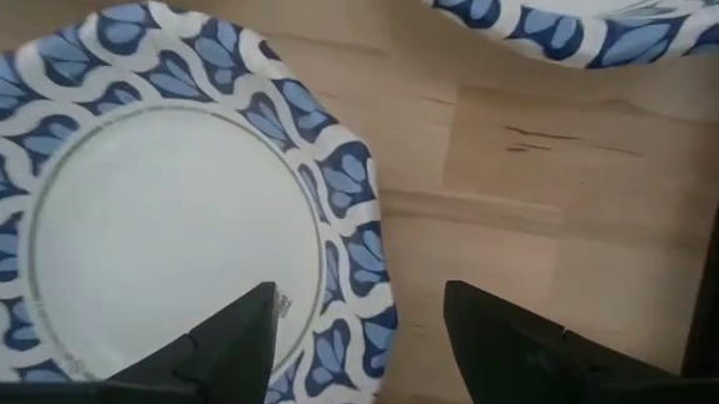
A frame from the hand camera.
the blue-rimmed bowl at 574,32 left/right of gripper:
Right.
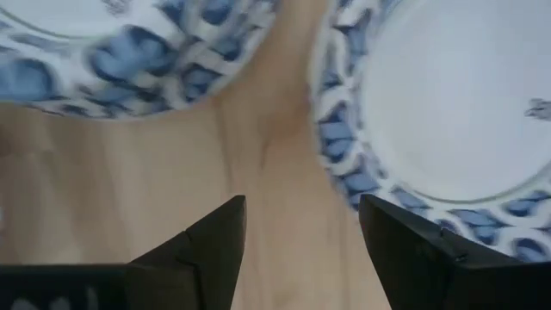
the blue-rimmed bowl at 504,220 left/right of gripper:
Right.
